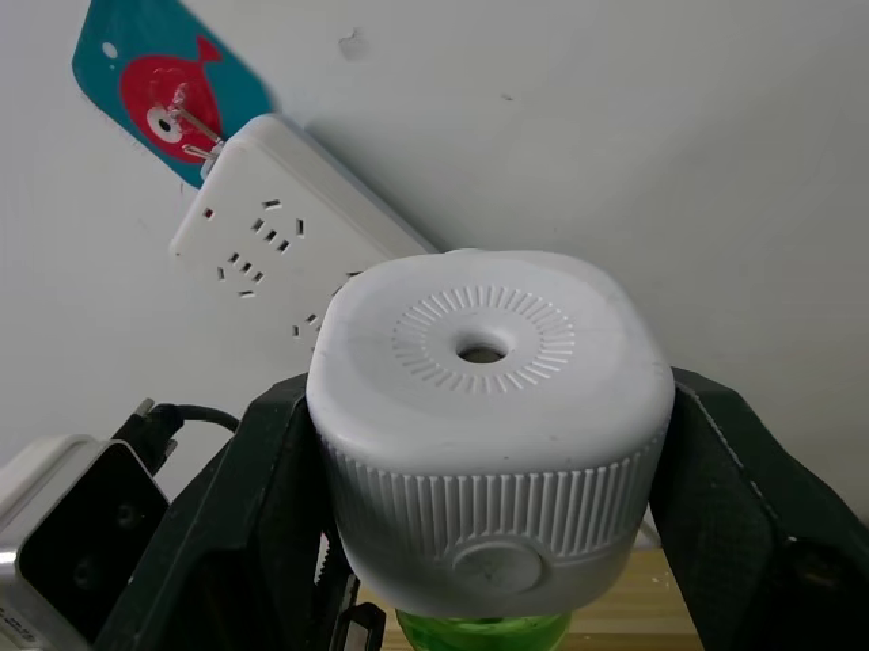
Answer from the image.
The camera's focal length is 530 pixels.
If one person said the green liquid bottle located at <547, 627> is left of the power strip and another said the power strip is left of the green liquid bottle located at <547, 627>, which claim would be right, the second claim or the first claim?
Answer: the second claim
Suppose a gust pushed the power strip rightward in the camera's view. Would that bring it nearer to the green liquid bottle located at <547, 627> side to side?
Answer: yes
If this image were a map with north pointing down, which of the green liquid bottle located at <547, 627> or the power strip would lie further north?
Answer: the green liquid bottle
